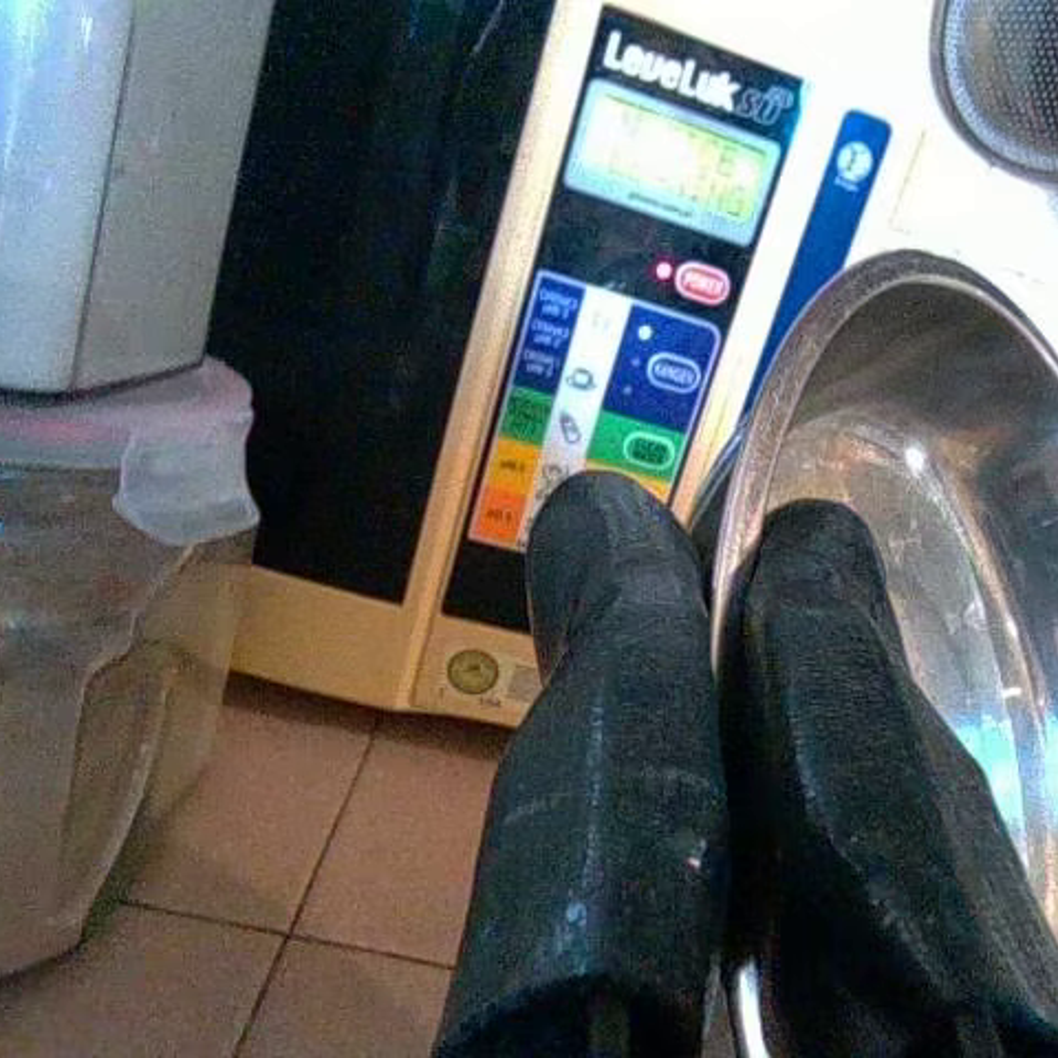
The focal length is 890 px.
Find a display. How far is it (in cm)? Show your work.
Position in the image: (646, 155)
Opposite edges: (578, 131), (766, 196)
Size in pixels = sqrt((766 - 578)**2 + (196 - 131)**2) = 199 px
True size ~ 6.7 cm
Distance = focal length * true size / size in pixels = 890 * 6.7 / 199 = 30.0 cm
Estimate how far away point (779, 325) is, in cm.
32.2
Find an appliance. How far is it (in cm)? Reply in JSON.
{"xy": [89, 115], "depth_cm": 16.1}
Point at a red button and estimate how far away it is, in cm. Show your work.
Position in the image: (706, 285)
Opposite edges: (678, 275), (728, 292)
Size in pixels = sqrt((728 - 678)**2 + (292 - 275)**2) = 53 px
True size ~ 1.9 cm
Distance = focal length * true size / size in pixels = 890 * 1.9 / 53 = 31.9 cm
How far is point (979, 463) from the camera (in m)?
0.200
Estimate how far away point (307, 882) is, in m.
0.279
